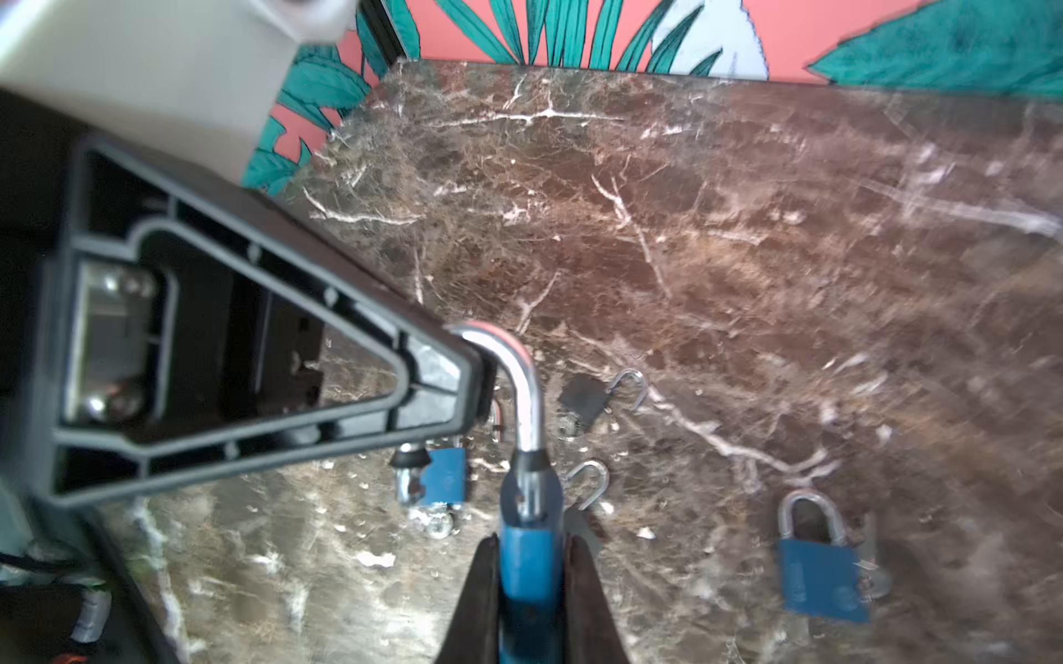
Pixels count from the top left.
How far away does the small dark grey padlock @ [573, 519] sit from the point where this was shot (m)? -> 0.253 meters
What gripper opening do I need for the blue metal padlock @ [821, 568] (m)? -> 0.040 meters
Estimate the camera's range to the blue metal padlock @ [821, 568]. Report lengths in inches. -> 8.2 inches
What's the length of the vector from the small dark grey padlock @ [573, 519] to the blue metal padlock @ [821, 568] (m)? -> 0.141 meters
